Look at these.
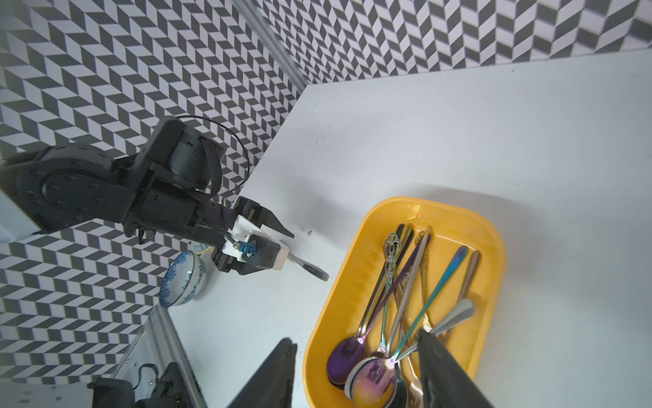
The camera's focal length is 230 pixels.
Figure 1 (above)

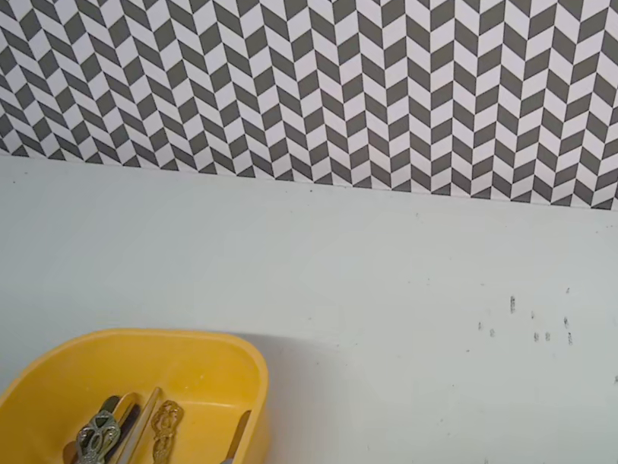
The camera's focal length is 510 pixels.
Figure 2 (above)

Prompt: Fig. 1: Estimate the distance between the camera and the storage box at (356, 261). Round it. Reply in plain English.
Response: 30 cm or so.

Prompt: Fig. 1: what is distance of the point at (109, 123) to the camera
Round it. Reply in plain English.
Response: The depth is 48 cm.

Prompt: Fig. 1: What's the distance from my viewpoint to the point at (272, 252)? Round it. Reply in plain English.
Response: It's about 28 cm away.

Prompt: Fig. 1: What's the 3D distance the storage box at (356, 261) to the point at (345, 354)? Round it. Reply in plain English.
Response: Best guess: 11 cm.

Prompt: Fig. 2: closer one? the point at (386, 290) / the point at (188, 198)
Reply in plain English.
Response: The point at (386, 290) is closer.

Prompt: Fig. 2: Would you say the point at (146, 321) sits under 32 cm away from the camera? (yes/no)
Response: No.

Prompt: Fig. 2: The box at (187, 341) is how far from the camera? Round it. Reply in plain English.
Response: That's 40 cm.

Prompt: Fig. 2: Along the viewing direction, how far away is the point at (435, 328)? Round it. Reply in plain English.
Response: Somewhere near 45 cm.

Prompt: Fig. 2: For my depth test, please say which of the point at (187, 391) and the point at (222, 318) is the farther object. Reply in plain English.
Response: Probably the point at (222, 318).

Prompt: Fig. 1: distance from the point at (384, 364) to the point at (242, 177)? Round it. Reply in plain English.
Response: Straight line: 62 cm.

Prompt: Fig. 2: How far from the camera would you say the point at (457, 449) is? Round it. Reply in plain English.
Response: 36 cm from the camera.

